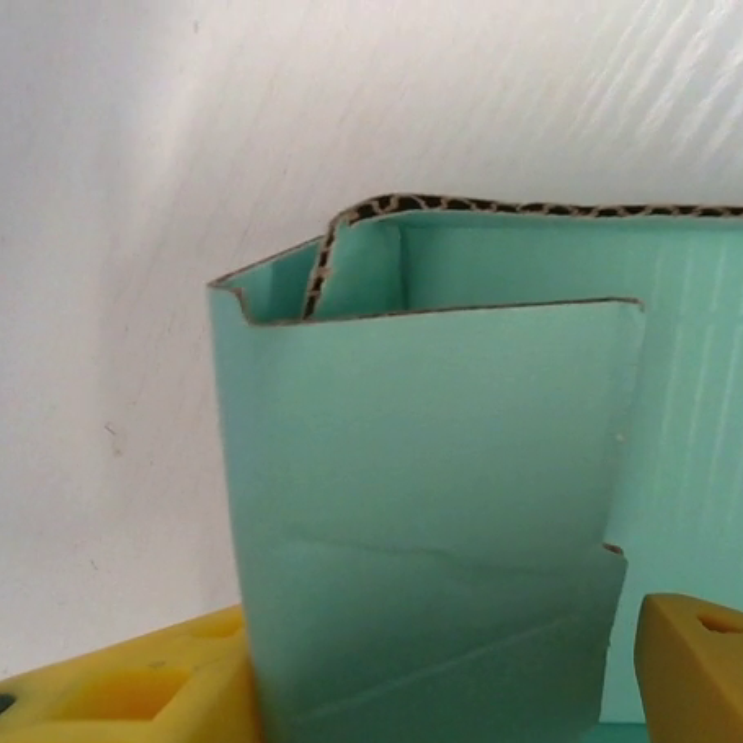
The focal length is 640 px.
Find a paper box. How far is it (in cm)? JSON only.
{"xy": [431, 476], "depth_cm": 6.4}
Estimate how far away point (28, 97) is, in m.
0.092
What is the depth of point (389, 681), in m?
0.071
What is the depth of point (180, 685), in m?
0.069
